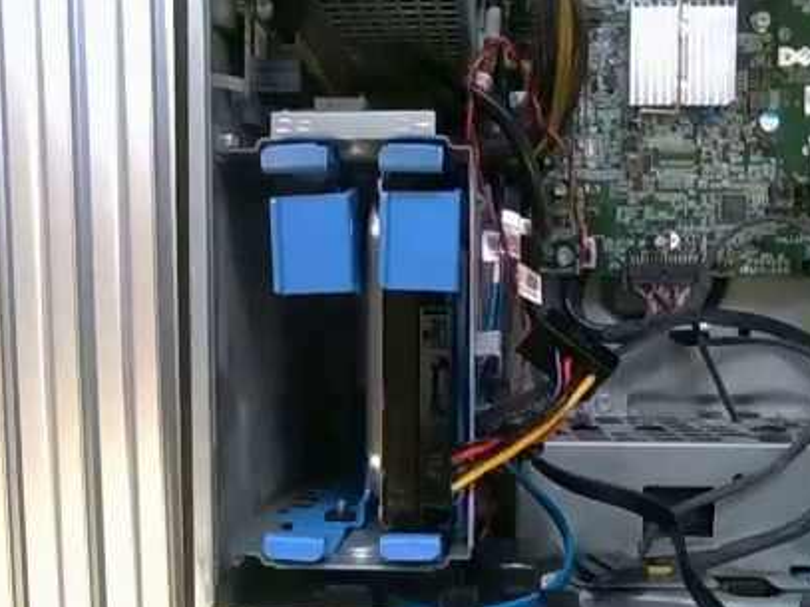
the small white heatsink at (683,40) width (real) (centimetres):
4.4
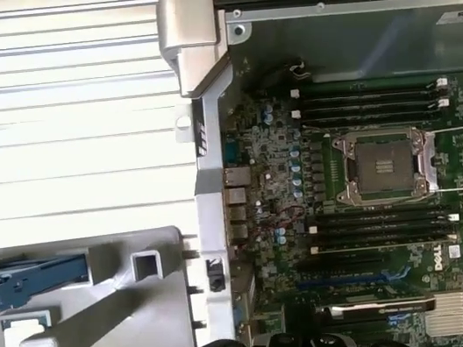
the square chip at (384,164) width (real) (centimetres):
5.6
